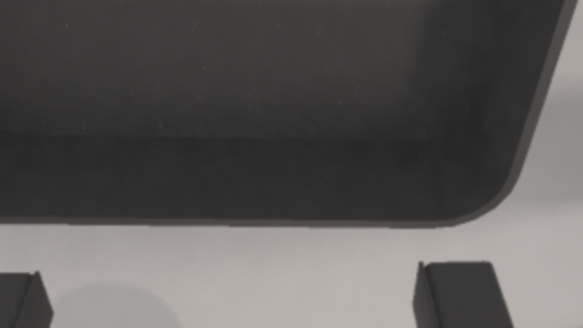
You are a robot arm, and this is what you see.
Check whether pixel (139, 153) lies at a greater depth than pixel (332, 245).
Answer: no
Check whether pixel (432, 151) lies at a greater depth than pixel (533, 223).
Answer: no
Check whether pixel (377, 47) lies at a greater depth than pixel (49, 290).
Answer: no
